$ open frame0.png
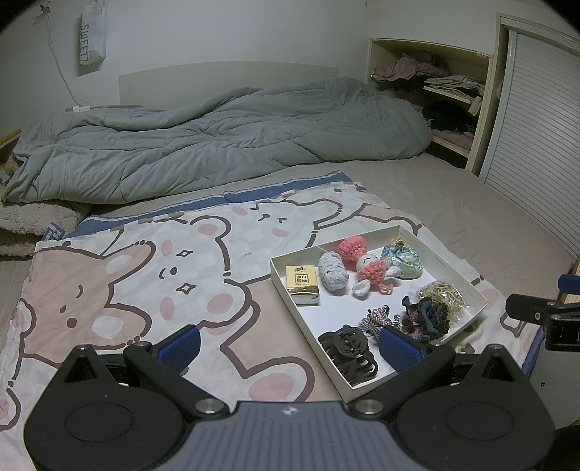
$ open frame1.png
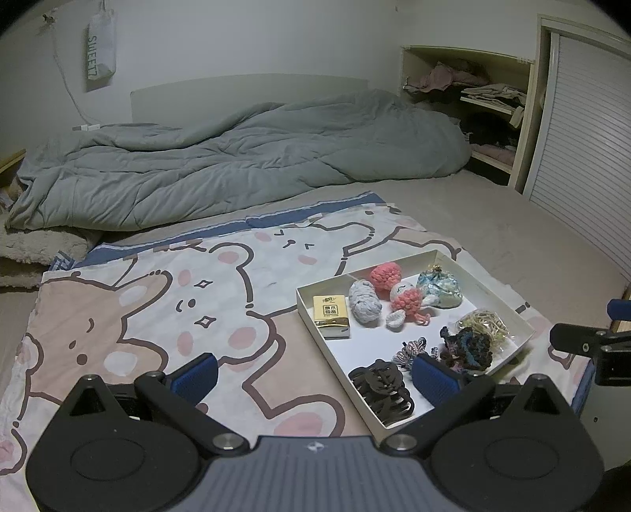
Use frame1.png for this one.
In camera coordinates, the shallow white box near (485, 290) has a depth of 0.482 metres.
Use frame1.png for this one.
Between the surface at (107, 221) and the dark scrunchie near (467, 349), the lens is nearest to the dark scrunchie near (467, 349).
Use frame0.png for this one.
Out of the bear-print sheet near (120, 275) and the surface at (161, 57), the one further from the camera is the surface at (161, 57).
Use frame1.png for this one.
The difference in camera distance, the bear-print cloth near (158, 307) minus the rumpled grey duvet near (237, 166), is -0.361 metres.
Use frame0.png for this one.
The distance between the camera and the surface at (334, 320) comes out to 0.435 metres.
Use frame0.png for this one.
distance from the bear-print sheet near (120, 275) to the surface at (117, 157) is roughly 0.458 metres
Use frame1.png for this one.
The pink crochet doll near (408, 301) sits 0.462 metres from the camera.
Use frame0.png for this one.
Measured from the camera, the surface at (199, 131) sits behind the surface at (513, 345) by 0.582 metres.
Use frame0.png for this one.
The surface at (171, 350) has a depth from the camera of 0.102 metres.
